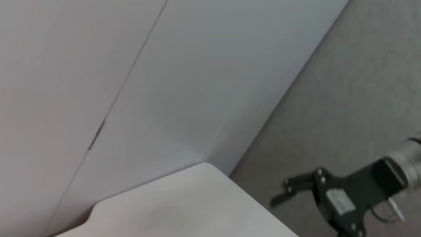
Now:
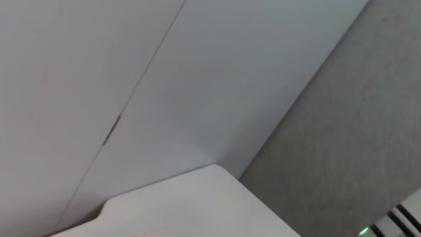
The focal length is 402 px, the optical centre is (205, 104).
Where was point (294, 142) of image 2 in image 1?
[284, 136]
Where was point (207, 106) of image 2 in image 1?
[194, 106]
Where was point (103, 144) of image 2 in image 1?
[88, 149]
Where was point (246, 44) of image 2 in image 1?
[231, 43]
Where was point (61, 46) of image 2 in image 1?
[39, 54]
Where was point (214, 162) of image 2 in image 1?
[204, 160]
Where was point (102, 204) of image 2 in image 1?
[90, 208]
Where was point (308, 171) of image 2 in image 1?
[299, 165]
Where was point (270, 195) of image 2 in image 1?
[262, 190]
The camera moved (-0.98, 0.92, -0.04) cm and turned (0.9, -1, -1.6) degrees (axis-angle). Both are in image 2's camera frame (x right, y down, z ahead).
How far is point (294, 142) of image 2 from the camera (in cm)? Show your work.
In image 1: (284, 136)
Lens distortion: small
With the camera's turn undone = (284, 136) rotated by (-0.9, 1, 1.6) degrees = (290, 145)
Disparity in x = 290 - 294 = -4 px, too small to triangulate
Depth ~ 116.3 cm
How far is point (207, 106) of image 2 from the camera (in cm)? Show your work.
In image 1: (194, 106)
Lens distortion: small
With the camera's turn undone = (194, 106) rotated by (-0.9, 1, 1.6) degrees = (201, 112)
Disparity in x = 201 - 207 = -6 px, too small to triangulate
Depth ~ 66.3 cm
